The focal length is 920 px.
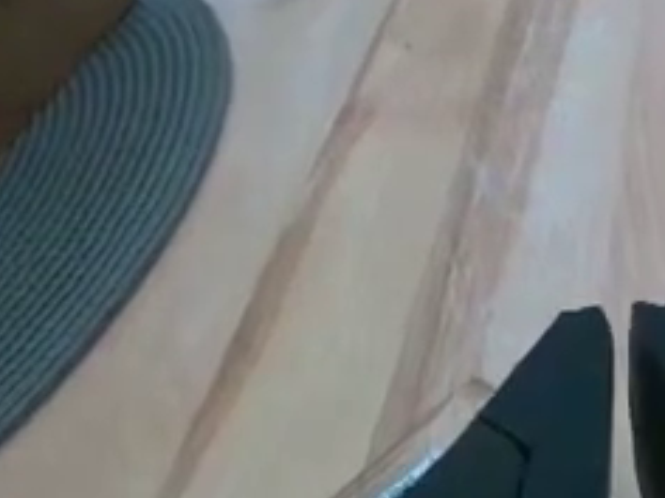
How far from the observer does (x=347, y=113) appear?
28.7 centimetres

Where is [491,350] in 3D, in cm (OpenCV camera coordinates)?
(3.5, 2.2, 20.1)

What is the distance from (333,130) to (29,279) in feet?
0.318

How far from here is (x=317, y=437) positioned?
20.5 centimetres

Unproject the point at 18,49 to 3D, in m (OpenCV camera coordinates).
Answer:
(-0.110, -0.073, 0.351)

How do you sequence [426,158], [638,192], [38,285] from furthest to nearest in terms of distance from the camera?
1. [38,285]
2. [426,158]
3. [638,192]

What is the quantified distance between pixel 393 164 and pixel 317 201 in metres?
0.024

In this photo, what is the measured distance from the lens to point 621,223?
0.688ft

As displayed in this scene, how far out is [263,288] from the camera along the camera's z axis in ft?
0.807

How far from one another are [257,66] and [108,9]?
0.093m

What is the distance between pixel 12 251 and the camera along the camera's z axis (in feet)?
0.994

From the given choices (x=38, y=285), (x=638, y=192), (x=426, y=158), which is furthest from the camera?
(x=38, y=285)

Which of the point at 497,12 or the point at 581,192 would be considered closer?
the point at 581,192

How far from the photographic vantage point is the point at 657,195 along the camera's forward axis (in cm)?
21.1

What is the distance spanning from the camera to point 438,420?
0.194 meters

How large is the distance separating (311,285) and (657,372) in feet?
0.519

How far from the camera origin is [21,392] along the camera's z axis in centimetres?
25.5

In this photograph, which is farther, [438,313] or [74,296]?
[74,296]

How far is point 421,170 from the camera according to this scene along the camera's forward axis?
254 mm

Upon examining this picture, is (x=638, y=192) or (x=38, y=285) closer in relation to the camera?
(x=638, y=192)

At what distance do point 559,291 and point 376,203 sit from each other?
65 millimetres

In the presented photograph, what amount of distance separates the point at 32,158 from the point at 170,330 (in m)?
0.121

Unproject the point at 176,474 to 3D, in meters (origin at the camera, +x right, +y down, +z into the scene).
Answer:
(-0.032, 0.049, 0.215)
